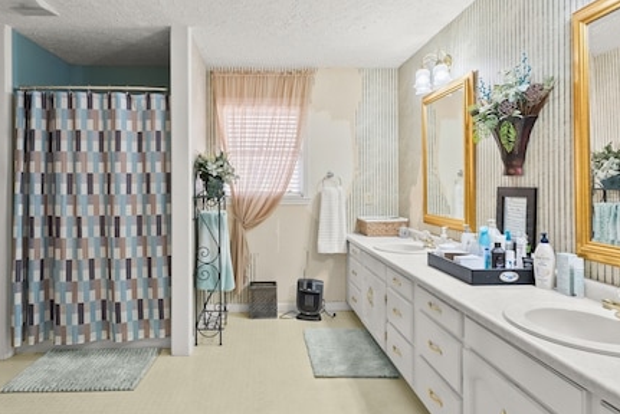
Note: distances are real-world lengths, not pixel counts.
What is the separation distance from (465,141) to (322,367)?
6.28 feet

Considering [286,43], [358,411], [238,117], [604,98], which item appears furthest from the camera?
[238,117]

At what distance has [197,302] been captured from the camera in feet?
12.8

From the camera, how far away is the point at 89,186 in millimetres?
3074

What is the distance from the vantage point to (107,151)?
3.08 metres

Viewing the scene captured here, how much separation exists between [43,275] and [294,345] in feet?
6.77

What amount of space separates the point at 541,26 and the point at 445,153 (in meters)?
1.27

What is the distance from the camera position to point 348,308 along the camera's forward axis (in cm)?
445

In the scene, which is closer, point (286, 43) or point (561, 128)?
point (561, 128)

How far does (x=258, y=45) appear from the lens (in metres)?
3.50

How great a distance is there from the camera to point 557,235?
217 cm

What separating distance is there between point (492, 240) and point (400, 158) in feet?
6.95

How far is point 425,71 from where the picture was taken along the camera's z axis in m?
3.37

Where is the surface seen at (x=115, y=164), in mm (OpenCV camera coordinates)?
(-1518, -333, 3092)

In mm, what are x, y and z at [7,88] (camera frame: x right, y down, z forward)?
(-2328, -913, 2952)

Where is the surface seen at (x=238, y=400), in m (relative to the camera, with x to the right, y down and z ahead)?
(-0.46, 1.19, 2.62)

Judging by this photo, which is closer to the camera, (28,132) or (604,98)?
(604,98)

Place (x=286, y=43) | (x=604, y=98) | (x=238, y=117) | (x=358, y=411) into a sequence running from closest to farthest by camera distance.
(x=604, y=98), (x=358, y=411), (x=286, y=43), (x=238, y=117)

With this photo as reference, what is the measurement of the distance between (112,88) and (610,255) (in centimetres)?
326

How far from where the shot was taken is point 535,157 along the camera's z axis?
2.29 metres

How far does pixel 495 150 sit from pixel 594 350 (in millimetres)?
1599

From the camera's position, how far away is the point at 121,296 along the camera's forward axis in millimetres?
3191

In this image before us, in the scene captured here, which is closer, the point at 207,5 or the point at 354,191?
the point at 207,5
